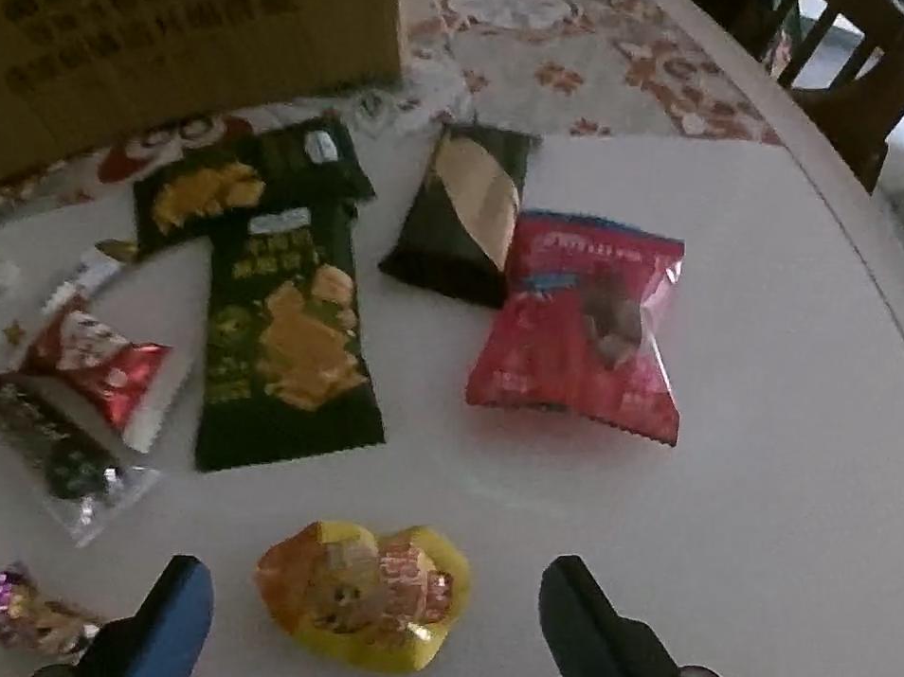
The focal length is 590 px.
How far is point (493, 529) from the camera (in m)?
0.141
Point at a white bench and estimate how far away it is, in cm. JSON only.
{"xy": [795, 417], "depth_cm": 14.6}
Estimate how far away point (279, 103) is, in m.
0.239
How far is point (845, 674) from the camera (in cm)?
10.8
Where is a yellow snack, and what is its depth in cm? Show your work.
Location: (369, 596)
Endpoints: (258, 592), (465, 605)
Size in the image = √((465 - 258)² + (605 - 592)²) = 207 px
Real size ≈ 4.6 cm
Distance from the camera = focal length × real size / size in the image = 590 × 4.6 / 207 = 13.1 cm
